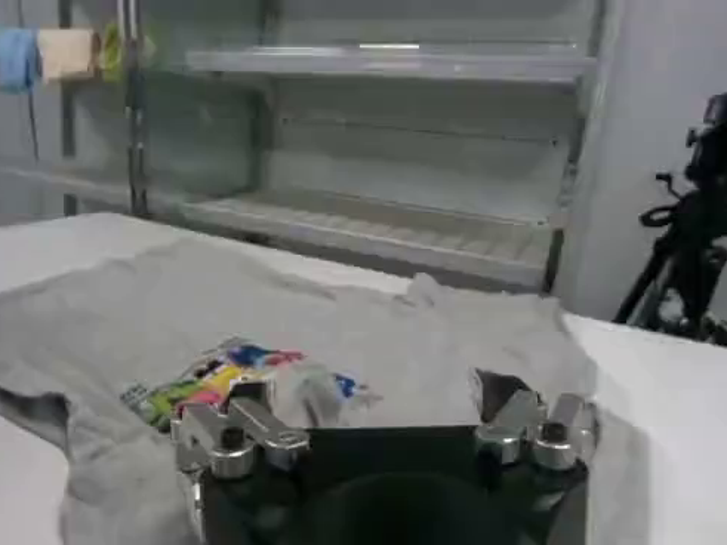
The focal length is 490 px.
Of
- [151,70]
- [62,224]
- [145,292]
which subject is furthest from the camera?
[151,70]

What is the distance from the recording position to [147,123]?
3.789 feet

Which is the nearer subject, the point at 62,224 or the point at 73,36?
the point at 62,224

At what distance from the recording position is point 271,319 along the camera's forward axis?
1.583ft

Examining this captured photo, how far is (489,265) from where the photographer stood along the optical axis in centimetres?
95.0

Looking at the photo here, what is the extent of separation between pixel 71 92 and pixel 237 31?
94.7cm

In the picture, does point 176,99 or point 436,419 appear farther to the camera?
point 176,99

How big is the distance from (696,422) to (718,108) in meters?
0.736

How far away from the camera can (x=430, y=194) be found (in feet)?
4.448

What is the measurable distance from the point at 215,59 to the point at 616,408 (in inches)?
43.98

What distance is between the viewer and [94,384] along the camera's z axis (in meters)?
0.344

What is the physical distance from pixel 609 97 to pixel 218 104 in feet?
3.402

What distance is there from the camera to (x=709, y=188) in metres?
0.879

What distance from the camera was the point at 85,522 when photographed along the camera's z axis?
23.4 centimetres

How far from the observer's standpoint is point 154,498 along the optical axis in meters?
0.248

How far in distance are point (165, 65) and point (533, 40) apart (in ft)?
2.898

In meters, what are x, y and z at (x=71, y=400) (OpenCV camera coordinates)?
(-0.174, 0.076, 0.289)

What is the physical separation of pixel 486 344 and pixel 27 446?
0.358m

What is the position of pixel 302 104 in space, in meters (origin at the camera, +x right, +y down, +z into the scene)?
(-0.180, -0.499, 1.465)

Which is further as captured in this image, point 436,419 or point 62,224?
point 62,224

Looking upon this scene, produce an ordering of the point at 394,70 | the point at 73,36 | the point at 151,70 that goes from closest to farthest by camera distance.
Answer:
the point at 394,70, the point at 151,70, the point at 73,36

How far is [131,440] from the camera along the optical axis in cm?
28.5

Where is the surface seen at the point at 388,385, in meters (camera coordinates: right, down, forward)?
(0.019, 0.087, 0.377)
